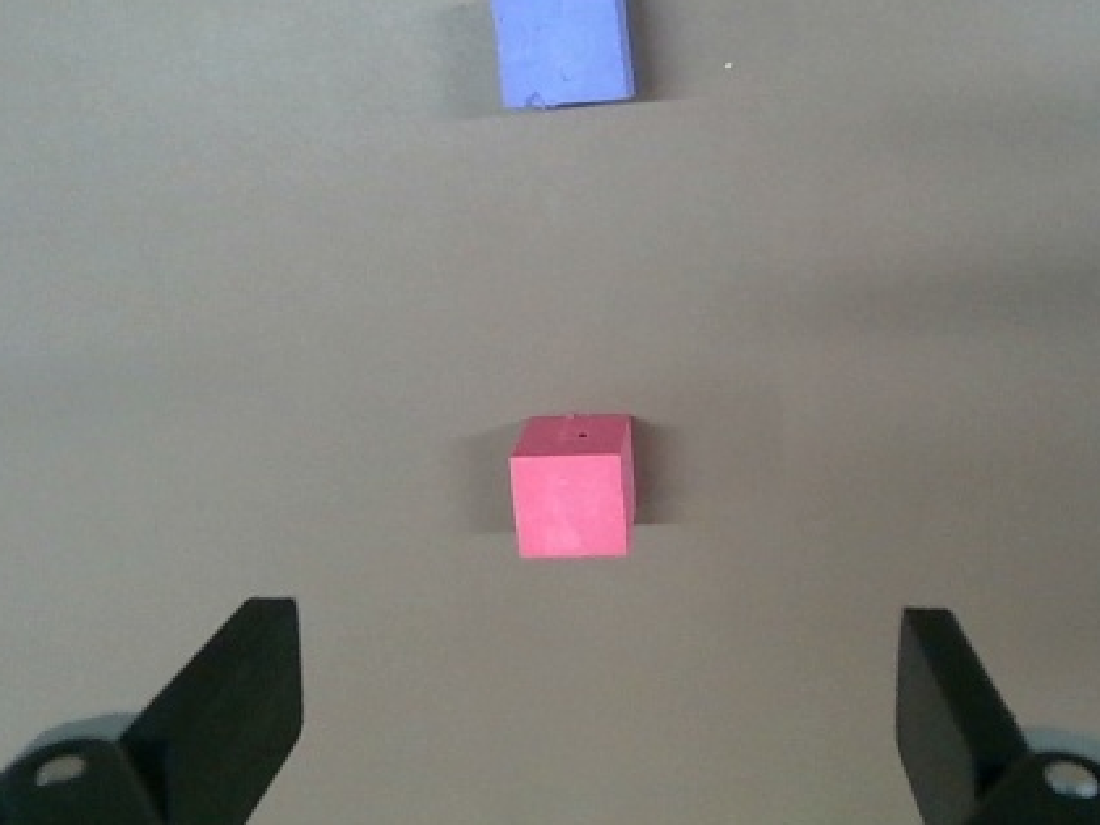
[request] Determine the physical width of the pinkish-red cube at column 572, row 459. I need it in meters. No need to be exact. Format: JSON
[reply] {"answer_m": 0.06}
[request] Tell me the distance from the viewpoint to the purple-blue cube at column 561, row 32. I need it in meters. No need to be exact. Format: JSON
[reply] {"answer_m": 0.49}
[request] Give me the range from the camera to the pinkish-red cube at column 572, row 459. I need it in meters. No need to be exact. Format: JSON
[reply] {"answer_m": 0.54}
